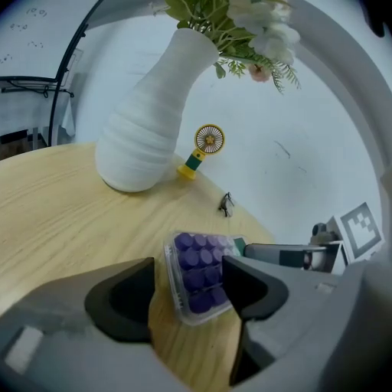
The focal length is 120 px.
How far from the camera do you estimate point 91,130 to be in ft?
1.414

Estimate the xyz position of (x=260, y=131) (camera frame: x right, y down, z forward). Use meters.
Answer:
(0.206, -0.203, 0.316)

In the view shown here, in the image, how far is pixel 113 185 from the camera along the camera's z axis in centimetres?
12.0

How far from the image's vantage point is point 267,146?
1.073 feet

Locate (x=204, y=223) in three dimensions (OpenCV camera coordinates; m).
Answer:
(0.016, 0.048, 0.200)

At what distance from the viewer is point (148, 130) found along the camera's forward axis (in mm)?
94

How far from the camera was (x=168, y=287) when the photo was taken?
3.81 inches

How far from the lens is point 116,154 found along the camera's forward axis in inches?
3.74

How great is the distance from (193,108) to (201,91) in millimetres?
68

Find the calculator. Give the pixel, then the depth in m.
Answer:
(199,271), 0.088 m

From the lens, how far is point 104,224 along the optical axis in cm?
9.3

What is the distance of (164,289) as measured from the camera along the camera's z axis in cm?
9.6

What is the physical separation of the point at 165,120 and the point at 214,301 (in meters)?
0.172

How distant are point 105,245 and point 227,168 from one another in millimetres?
386

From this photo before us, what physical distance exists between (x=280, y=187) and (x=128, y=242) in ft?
1.483

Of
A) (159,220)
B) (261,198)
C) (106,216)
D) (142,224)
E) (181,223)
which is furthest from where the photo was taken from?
(261,198)

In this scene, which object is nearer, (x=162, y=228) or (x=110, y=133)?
(x=110, y=133)

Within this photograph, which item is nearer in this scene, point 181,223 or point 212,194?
point 181,223
